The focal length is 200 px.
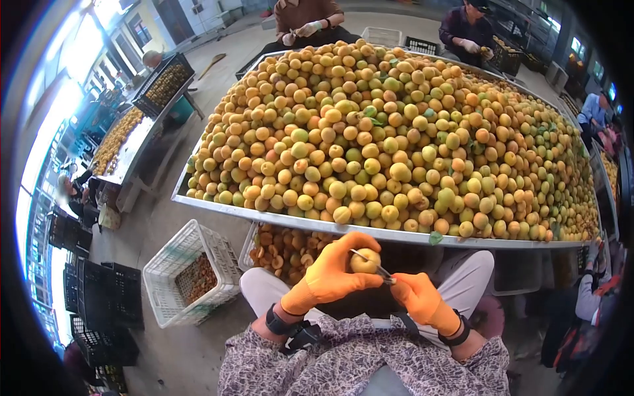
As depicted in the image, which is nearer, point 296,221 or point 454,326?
point 454,326

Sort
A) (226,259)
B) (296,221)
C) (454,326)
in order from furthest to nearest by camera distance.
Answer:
1. (226,259)
2. (296,221)
3. (454,326)

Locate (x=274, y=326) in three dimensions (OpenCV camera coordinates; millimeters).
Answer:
(-80, 207, 270)

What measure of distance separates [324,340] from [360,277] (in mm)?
198

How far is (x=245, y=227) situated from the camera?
101.8 cm

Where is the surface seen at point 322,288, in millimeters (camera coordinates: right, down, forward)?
(-3, 120, 249)

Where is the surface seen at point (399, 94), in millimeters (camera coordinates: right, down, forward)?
(252, -347, 585)

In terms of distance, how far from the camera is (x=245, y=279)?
532 mm

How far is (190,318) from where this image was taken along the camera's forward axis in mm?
692

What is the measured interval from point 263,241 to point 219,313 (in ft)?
1.856

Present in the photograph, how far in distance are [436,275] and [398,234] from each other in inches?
10.93

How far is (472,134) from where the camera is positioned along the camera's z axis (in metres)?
0.459

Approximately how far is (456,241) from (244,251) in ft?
2.240

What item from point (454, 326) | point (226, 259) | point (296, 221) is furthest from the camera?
point (226, 259)

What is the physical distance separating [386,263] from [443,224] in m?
0.481

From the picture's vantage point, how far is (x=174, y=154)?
1272 millimetres

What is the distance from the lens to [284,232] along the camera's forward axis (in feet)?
2.482

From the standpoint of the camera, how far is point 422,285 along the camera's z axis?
0.261 meters

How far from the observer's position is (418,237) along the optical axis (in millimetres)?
458

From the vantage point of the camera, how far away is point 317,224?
50.2 cm

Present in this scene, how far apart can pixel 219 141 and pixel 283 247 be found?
0.438 meters
